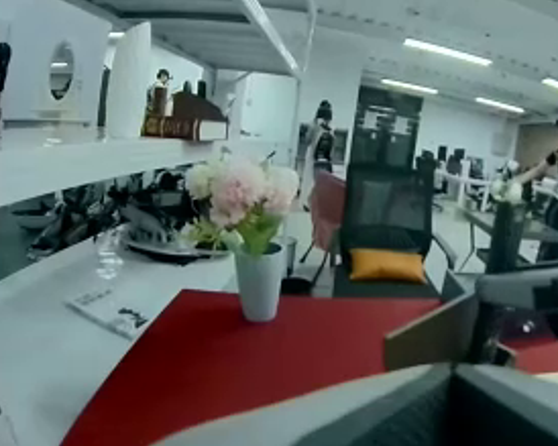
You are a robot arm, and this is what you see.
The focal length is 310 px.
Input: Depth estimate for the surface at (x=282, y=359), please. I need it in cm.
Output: approx. 44.9 cm
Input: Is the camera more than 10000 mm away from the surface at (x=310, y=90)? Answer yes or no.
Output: no
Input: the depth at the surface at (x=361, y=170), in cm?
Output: approx. 155.6 cm
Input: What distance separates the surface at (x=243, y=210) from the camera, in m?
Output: approx. 0.398 m
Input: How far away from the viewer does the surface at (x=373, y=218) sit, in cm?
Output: approx. 151.8 cm
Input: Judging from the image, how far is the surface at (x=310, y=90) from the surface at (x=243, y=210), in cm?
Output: approx. 494.1 cm
